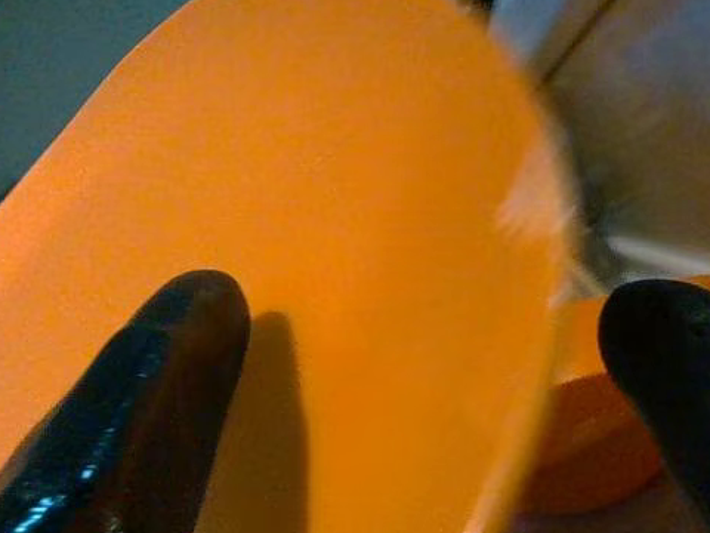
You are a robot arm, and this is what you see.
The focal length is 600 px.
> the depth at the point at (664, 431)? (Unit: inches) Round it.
3 in, roughly.
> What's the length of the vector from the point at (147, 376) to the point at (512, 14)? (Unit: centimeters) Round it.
Around 27 cm.
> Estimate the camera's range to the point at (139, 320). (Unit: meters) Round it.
Depth: 0.08 m.
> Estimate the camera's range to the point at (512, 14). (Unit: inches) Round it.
11 in.
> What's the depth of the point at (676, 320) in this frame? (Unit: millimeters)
That's 78 mm.
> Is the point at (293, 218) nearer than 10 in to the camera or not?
Yes
